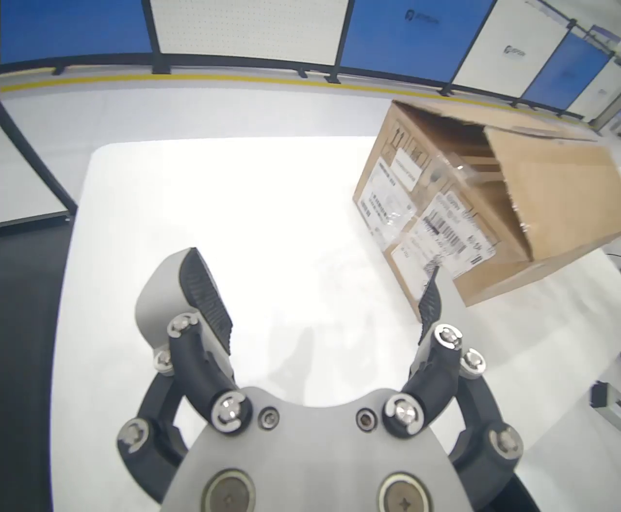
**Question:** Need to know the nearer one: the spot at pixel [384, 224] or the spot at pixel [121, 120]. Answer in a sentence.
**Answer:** For the spot at pixel [384, 224] versus the spot at pixel [121, 120], closer to the camera is the spot at pixel [384, 224].

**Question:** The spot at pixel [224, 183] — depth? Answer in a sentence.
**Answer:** The spot at pixel [224, 183] lies at roughly 370 mm from the camera.

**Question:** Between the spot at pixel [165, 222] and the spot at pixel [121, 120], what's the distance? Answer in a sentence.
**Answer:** Measured in 3D, the distance from the spot at pixel [165, 222] to the spot at pixel [121, 120] is 1578 mm.

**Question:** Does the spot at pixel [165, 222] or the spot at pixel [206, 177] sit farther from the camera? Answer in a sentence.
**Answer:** Measured from the camera, the farther of the spot at pixel [165, 222] and the spot at pixel [206, 177] is the spot at pixel [206, 177].

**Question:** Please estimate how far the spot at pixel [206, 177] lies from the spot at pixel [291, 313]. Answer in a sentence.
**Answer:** Taking depth into account, the spot at pixel [206, 177] and the spot at pixel [291, 313] are 263 mm apart.

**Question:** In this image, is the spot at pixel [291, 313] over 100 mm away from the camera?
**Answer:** Yep.

